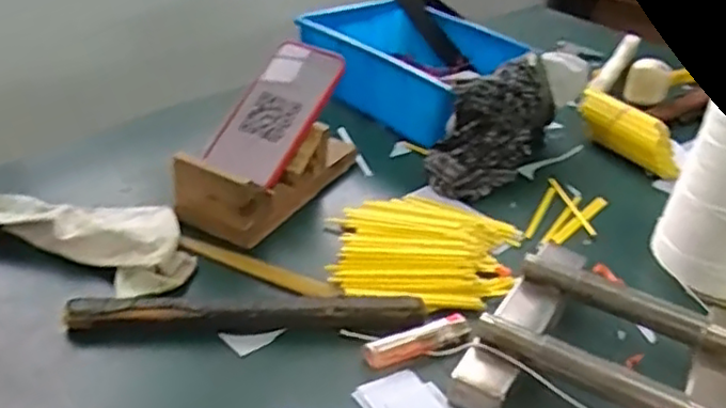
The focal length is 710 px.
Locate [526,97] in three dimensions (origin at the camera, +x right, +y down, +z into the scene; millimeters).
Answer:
(176, -114, 769)

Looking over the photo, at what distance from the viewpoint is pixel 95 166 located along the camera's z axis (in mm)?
756

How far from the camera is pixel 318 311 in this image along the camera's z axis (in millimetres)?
531

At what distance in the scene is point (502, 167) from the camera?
0.749m

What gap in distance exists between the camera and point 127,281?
0.554 m

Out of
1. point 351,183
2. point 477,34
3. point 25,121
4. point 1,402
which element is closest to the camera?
point 1,402

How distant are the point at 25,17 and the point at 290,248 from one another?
36.70 inches

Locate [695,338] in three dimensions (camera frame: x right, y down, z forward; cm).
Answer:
(24.0, 9.7, 51.5)

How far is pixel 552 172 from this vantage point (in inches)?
30.76

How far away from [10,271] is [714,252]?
575 mm

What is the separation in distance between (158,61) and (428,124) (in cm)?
92.1

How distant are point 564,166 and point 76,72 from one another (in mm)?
1054

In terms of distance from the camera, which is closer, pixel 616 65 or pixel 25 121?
pixel 616 65

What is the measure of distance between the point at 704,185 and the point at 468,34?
40.9 cm

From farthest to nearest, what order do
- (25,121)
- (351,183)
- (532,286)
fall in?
(25,121), (351,183), (532,286)

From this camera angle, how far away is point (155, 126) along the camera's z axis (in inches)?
31.22

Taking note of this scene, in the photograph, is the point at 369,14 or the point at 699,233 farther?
the point at 369,14

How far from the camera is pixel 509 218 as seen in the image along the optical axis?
699 millimetres

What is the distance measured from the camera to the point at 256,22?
1593mm

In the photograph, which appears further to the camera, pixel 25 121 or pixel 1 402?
pixel 25 121

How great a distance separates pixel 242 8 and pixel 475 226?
106.5 centimetres

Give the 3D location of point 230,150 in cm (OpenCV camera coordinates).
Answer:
(-12.5, -5.1, 67.0)

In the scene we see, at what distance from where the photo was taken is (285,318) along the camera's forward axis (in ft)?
1.732
